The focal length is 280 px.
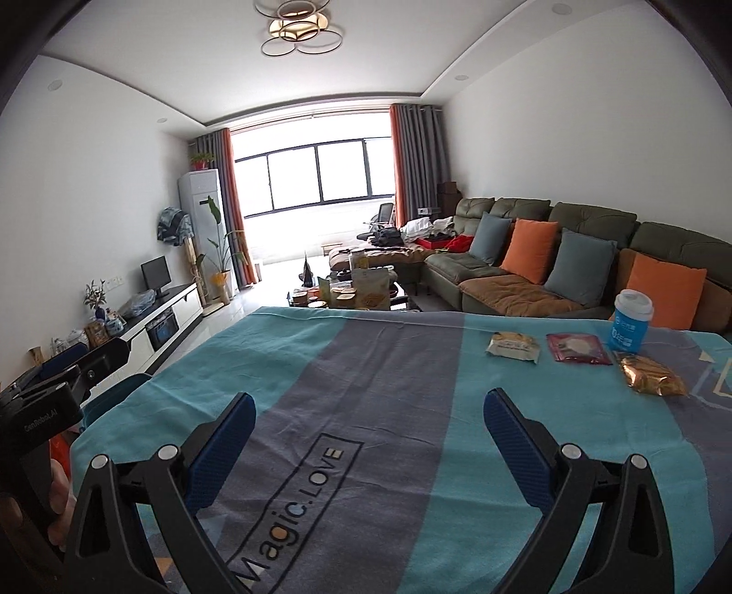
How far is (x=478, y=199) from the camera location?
2419 mm

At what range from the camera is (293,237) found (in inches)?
168.08

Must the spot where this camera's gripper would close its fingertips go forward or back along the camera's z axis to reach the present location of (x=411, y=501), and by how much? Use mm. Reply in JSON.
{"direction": "forward", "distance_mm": 25}

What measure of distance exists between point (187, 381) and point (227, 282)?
3.170 meters

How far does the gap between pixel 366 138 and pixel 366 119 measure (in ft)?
1.071

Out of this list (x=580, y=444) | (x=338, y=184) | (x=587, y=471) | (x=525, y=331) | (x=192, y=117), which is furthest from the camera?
(x=338, y=184)

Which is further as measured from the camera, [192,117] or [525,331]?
[192,117]

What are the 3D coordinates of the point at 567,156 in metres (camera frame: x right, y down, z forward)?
(1.364, -1.102, 1.338)

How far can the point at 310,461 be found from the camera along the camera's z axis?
0.630ft

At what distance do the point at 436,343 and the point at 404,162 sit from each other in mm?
3527

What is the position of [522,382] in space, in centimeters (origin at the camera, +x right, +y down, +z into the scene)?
(15.3, 6.7, 24.5)

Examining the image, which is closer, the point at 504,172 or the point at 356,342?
the point at 356,342

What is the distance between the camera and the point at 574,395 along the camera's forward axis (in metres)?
0.210

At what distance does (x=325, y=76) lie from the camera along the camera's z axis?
2.052 metres

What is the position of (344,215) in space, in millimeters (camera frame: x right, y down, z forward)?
(-396, -1597, 4266)

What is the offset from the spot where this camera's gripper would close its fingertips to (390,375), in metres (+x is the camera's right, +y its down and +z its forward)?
(0.022, 0.026, 0.161)

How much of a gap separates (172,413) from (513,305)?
4.274 feet

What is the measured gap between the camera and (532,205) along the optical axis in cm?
167.4

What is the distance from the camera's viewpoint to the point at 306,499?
0.160 m

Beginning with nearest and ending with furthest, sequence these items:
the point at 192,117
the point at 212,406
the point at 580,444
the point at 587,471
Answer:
the point at 587,471 < the point at 580,444 < the point at 212,406 < the point at 192,117

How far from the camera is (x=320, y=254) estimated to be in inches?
175.84

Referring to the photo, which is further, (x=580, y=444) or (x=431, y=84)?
(x=431, y=84)

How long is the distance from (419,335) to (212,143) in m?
3.953

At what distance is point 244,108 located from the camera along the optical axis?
240.0cm

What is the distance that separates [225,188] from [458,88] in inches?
123.88

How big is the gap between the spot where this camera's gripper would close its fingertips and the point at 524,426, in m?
0.073

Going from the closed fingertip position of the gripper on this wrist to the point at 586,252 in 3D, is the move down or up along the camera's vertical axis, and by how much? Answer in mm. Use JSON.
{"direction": "up", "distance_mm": 349}
